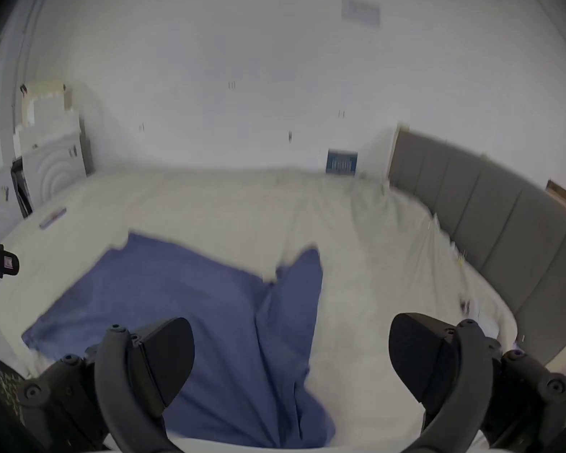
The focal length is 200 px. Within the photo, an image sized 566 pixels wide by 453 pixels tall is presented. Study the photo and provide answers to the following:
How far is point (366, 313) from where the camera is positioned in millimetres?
356

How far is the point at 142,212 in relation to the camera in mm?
626

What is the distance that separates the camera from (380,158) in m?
1.103

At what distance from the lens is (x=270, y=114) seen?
1.013 metres

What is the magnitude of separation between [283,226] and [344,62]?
3.151 ft

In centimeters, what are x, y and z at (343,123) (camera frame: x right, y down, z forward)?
(33.2, -57.7, 101.6)

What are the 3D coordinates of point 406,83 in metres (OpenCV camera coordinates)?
(0.703, -0.824, 0.841)

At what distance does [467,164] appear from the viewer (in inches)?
17.50

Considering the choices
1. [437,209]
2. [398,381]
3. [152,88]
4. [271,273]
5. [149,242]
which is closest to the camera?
[398,381]

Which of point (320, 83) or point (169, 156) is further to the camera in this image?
point (169, 156)

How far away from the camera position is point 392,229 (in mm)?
579

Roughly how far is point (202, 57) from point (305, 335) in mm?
1331

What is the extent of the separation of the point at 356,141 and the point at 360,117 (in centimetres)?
14.2

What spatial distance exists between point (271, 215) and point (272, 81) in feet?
2.581

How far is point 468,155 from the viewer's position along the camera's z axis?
439 mm

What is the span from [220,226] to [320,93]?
88.2 cm

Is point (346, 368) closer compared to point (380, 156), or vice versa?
point (346, 368)

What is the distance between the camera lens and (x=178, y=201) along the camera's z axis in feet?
2.309

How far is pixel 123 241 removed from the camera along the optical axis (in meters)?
0.484

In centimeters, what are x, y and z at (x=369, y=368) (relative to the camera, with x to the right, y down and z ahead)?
(13.8, 23.5, 26.5)

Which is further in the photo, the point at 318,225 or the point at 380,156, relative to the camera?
the point at 380,156

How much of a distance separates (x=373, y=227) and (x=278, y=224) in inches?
11.51

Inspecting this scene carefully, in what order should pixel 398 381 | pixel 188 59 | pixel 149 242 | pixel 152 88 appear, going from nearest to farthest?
1. pixel 398 381
2. pixel 149 242
3. pixel 188 59
4. pixel 152 88
